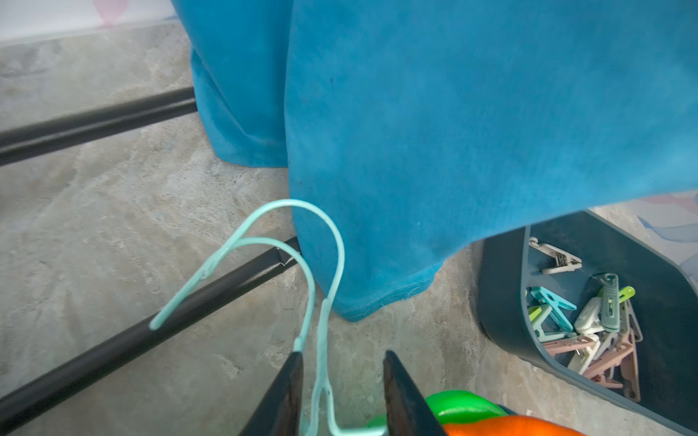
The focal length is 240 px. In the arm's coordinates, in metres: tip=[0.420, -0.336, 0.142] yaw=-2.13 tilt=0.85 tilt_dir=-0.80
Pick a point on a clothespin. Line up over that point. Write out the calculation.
Clothespin: at (568, 262)
Where the gripper would land: (306, 335)
Gap right in the picture ≈ 0.318 m
Gap up in the picture ≈ 0.071 m
Picture right, in the arm's axes = (cos(yaw), sin(yaw)) = (cos(-2.13), sin(-2.13)) = (-0.531, -0.848)
Picture up, in the arm's axes = (-sin(yaw), cos(yaw)) = (0.848, -0.531)
Move = gap right × picture right + gap up × picture up = 0.318 × (-0.531, -0.848) + 0.071 × (0.848, -0.531) = (-0.109, -0.307) m
Goal = tip + move = (0.420, -0.336) + (-0.109, -0.307) = (0.311, -0.643) m
Length of the move = √((-0.109)² + (-0.307)²) = 0.326 m
Lined up before moving (within 0.02 m)? 0.326 ≥ 0.02, so no
